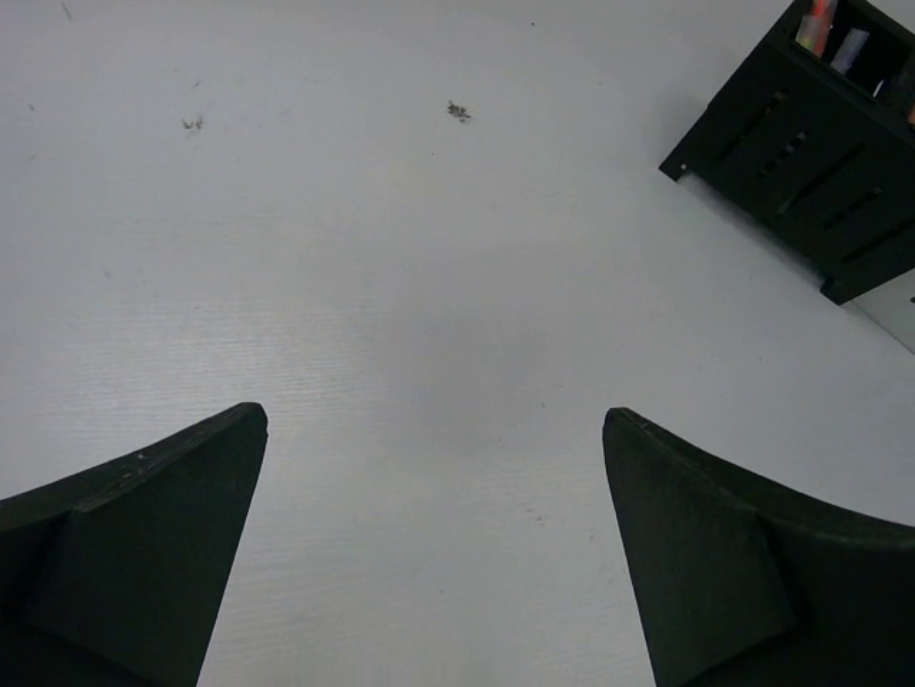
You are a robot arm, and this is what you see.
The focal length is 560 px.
tool tip to the black organizer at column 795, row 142: 383 mm.
